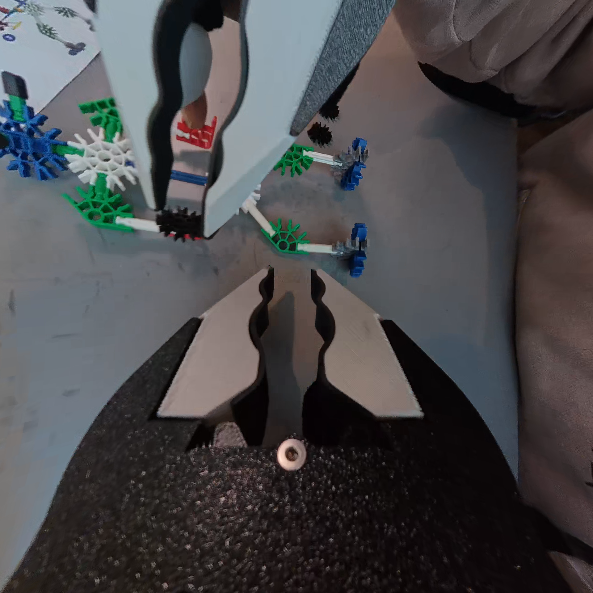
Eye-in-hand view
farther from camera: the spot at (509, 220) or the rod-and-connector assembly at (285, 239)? spot at (509, 220)
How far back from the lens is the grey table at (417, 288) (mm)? 211
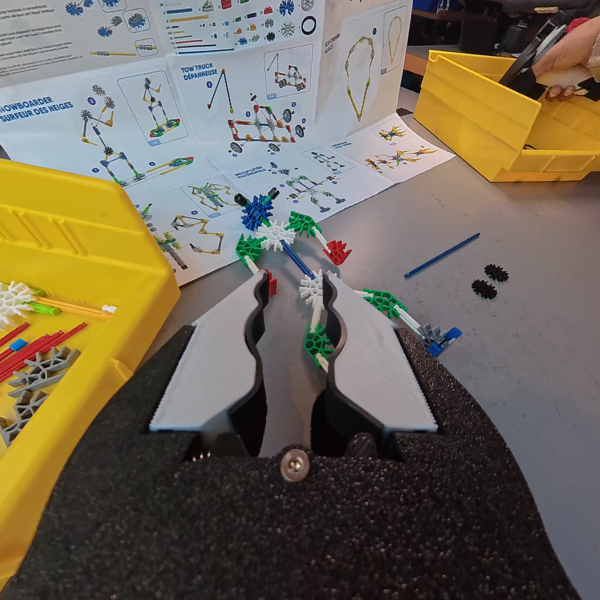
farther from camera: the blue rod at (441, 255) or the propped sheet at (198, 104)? propped sheet
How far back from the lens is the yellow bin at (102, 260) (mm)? 163
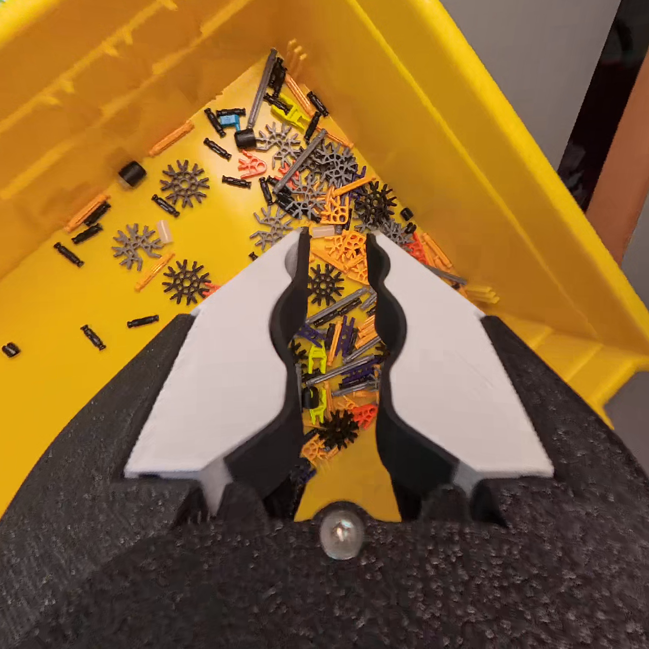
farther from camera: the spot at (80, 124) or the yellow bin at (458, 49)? spot at (80, 124)
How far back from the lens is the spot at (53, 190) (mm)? 159
